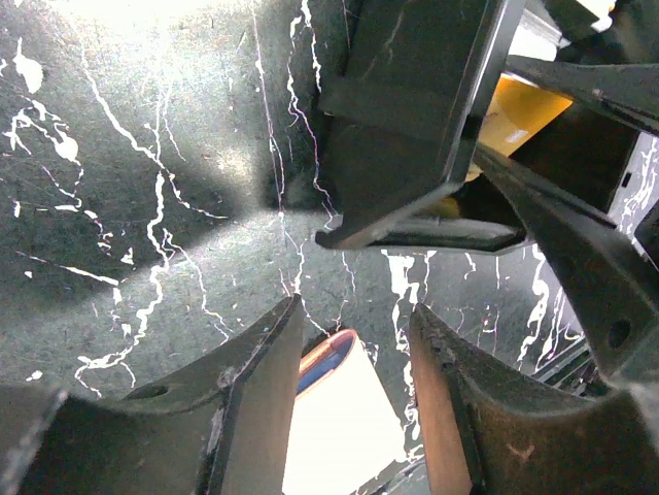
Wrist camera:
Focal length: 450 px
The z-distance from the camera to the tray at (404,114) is 145 millimetres.
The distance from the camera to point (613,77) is 128 millimetres.
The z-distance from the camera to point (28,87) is 132 millimetres.
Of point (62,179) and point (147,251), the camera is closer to point (62,179).
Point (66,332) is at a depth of 163 millimetres.
